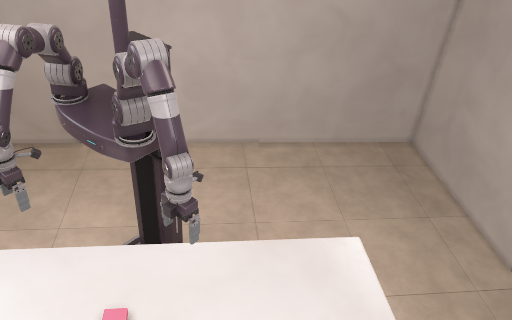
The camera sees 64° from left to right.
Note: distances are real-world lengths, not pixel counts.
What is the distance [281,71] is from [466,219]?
1.68 metres

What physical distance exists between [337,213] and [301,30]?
1.31m

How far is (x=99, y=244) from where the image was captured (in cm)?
239.5

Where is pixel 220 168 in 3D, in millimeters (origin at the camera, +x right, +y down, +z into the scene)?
(-269, 64, 3086)

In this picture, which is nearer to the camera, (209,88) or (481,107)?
(481,107)

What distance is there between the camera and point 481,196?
270.8 centimetres

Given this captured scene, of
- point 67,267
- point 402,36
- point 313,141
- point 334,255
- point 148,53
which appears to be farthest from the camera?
point 313,141

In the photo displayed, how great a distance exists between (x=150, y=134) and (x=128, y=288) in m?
0.49

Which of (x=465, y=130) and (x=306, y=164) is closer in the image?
(x=465, y=130)

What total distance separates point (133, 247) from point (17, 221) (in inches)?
58.70

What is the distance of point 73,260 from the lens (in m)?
1.36

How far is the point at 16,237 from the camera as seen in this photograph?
2.39m

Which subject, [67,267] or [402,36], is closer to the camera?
[67,267]

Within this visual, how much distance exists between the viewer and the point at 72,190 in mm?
2764

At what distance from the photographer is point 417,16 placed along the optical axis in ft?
9.66

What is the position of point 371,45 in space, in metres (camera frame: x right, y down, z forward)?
(0.859, -0.852, 3.034)

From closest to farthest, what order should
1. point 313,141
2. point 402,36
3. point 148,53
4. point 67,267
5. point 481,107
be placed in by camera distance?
point 148,53 < point 67,267 < point 481,107 < point 402,36 < point 313,141

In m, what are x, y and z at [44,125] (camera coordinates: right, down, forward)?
(-1.609, -0.262, 3.102)

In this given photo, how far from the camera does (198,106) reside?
3160 mm

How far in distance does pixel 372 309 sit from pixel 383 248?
1.32m

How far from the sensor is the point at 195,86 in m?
3.06

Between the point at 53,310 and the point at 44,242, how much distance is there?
4.374 feet

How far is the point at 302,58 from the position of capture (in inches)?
119.29
